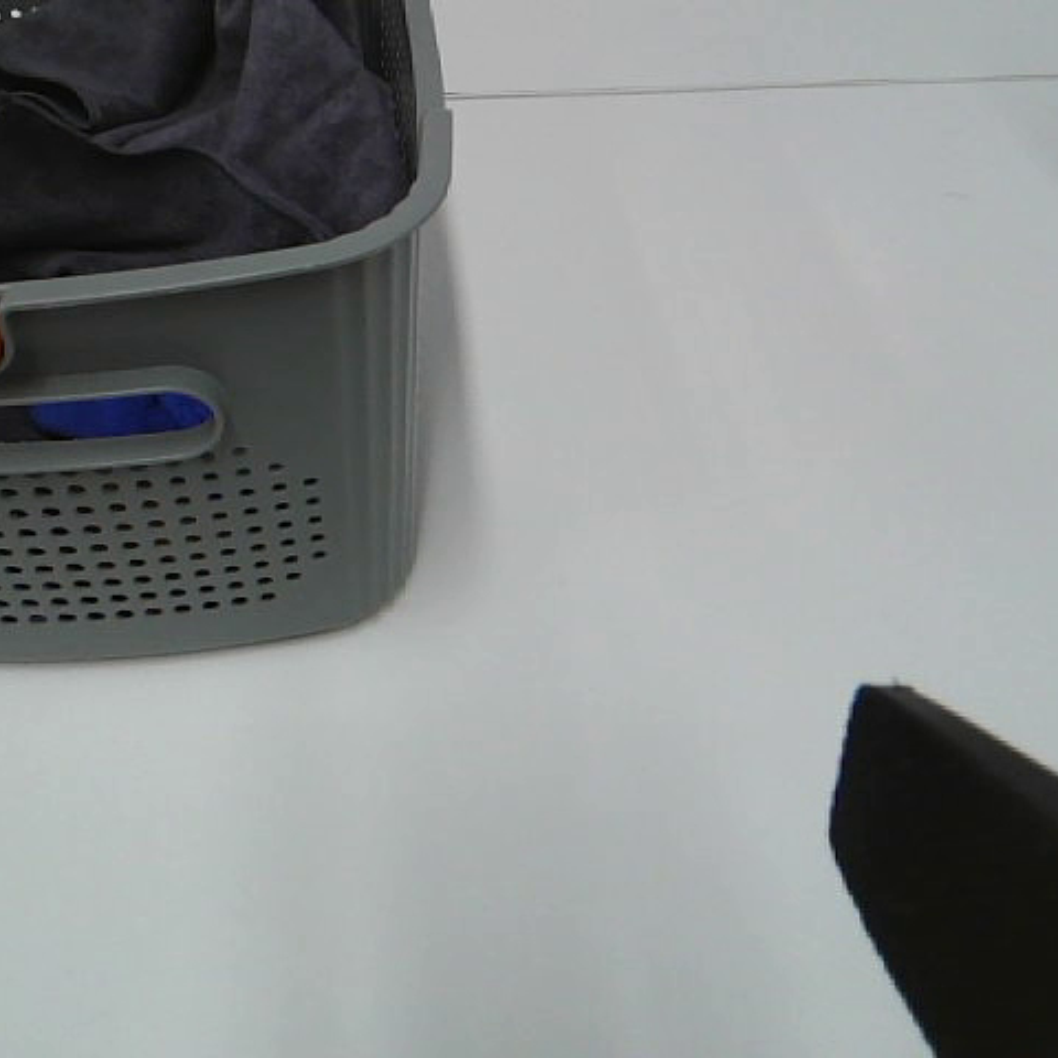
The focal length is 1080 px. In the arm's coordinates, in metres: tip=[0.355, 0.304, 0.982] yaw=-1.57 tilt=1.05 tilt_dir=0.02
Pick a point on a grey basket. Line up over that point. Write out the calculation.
Grey basket: pixel (104, 552)
Spot straight below the gripper: below the picture
Gap right in the picture ~ -0.103 m
Gap up in the picture ~ 0.160 m
Picture right, in the arm's axes = (cos(yaw), sin(yaw)) = (cos(-1.57), sin(-1.57)) = (0.001, -1.000)
Picture up, in the arm's axes = (-sin(yaw), cos(yaw)) = (1.000, 0.001)
Move = gap right * picture right + gap up * picture up = -0.103 * (0.001, -1.000) + 0.160 * (1.000, 0.001) = (0.160, 0.103) m
New position = tip + move = (0.355, 0.304) + (0.160, 0.103) = (0.515, 0.407) m
Length of the move = sqrt(0.160**2 + 0.103**2) = 0.190 m
Lined up already (within 0.02 m)? 0.190 >= 0.02, so no
